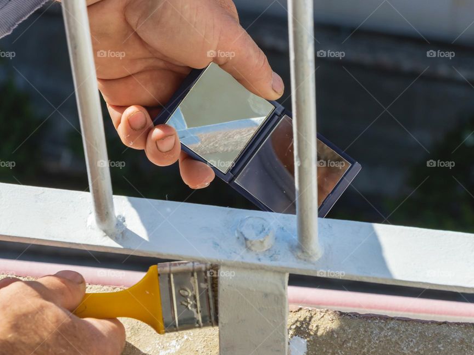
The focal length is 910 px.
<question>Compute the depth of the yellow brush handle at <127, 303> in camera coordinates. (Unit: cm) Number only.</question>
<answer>55.9</answer>
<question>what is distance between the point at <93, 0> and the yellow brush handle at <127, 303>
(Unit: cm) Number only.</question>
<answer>30.0</answer>
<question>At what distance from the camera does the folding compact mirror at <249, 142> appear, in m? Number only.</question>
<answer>0.701</answer>
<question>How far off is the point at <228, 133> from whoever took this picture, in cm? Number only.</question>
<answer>71.2</answer>
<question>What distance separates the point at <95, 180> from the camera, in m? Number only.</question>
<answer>0.502</answer>
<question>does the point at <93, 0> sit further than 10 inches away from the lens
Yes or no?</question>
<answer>yes</answer>
